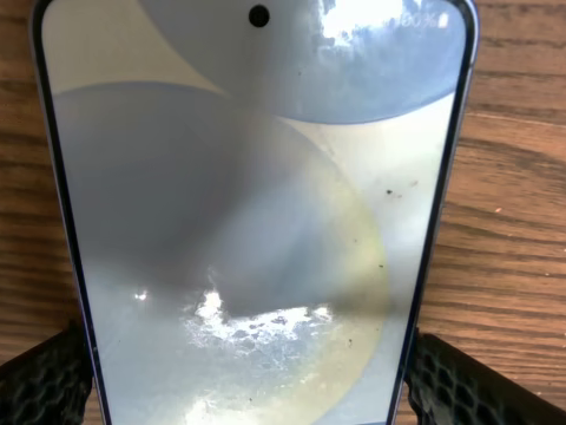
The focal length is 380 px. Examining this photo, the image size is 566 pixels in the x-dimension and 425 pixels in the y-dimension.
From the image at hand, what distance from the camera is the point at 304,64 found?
0.066 m

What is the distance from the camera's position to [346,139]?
0.071 metres

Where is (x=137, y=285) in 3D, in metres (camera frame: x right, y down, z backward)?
(-0.031, 0.015, -0.078)

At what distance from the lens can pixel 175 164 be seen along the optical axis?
7.0cm

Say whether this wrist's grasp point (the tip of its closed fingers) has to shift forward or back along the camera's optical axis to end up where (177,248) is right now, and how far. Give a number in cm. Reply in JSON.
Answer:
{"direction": "back", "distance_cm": 1.9}

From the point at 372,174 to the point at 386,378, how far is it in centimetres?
5.2

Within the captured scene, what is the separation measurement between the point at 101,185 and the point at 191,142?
0.063 ft

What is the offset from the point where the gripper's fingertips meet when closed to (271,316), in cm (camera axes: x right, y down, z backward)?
(0.6, -1.1, 1.1)

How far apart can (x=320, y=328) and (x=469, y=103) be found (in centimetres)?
5.8

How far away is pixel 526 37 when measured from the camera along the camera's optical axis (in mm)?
79

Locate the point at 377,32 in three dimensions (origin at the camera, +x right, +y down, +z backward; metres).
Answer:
(0.016, -0.030, -0.065)

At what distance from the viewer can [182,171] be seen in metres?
0.071

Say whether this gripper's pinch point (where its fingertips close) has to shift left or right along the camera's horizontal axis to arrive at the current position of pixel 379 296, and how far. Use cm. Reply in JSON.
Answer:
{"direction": "right", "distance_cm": 3.0}

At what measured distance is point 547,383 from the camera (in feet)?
0.391

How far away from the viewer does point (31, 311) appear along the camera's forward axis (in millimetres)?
87

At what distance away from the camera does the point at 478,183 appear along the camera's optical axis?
90mm

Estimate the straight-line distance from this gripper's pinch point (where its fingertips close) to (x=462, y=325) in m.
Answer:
0.058

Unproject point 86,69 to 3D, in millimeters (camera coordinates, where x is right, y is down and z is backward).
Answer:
(-34, -25, -63)

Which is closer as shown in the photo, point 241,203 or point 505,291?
point 241,203

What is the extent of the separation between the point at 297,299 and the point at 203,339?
2.3 centimetres

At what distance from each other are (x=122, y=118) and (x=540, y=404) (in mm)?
84

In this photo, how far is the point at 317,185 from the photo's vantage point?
7.4cm

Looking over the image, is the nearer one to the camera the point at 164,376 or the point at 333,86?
the point at 333,86
